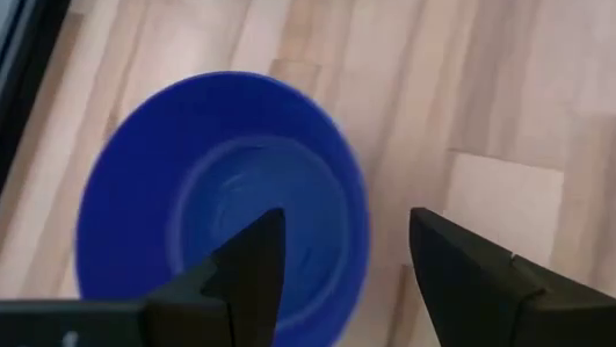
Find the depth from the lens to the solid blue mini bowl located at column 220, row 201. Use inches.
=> Approximately 7.3in.
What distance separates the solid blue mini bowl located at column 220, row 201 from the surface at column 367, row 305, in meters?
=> approx 0.084m
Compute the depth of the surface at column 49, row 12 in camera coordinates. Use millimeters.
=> About 238mm.
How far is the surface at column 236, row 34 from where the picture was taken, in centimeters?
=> Close to 20.1cm.
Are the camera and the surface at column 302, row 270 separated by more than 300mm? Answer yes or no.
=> No.
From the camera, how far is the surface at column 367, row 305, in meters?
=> Around 0.158m.
